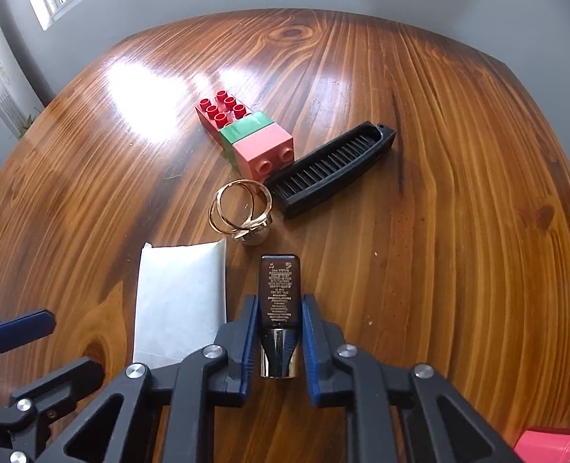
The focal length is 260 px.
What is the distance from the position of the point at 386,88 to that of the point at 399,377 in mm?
252

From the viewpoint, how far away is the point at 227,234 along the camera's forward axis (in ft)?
0.497

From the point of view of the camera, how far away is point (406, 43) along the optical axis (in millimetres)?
287

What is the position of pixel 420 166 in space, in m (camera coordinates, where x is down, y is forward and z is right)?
(-0.049, 0.168, 0.101)

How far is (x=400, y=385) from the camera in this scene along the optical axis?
0.064 m

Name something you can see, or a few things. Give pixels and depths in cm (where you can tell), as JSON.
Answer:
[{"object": "white packet", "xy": [181, 299], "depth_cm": 11.7}, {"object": "pink box", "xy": [550, 457]}, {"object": "black brush", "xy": [331, 169], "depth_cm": 15.2}, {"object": "dark brown cosmetic tube", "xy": [279, 290], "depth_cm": 11.3}]

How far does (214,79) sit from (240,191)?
0.168 m

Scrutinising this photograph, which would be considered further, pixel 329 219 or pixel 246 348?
pixel 329 219

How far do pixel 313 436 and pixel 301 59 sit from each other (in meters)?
0.339

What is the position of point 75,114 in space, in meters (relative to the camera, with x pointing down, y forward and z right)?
(-0.186, 0.269, -0.325)

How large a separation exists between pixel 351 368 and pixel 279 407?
0.063 metres

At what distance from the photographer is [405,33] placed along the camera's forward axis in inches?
12.27

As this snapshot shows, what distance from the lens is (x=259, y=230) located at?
0.134 meters

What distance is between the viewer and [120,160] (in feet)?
0.641

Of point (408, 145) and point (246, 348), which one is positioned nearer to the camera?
point (246, 348)

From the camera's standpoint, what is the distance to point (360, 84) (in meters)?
0.220

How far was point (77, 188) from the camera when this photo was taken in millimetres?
187

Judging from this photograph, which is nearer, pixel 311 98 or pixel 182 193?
pixel 182 193
